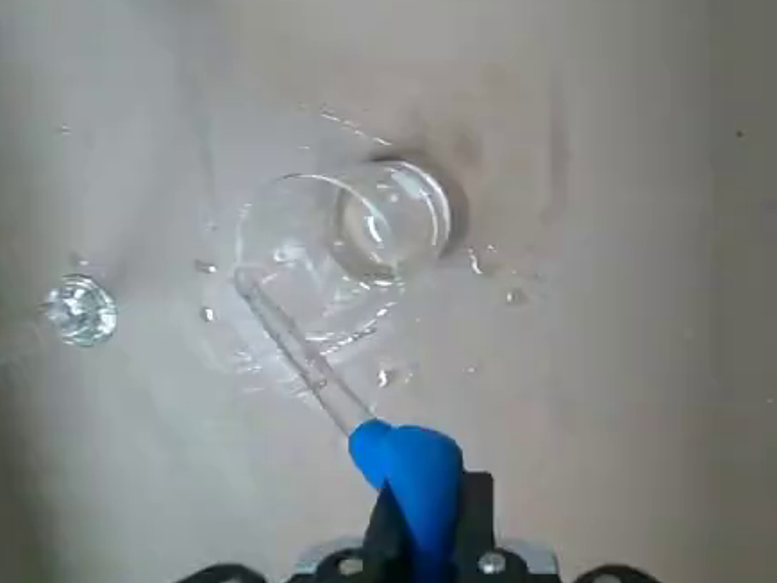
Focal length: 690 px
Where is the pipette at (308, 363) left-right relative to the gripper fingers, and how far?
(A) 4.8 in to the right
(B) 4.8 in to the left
(B) 4.8 in to the left
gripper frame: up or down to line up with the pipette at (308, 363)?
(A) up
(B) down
(B) down
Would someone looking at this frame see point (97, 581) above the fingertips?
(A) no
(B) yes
(A) no
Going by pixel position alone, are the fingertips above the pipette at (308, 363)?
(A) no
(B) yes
(A) no
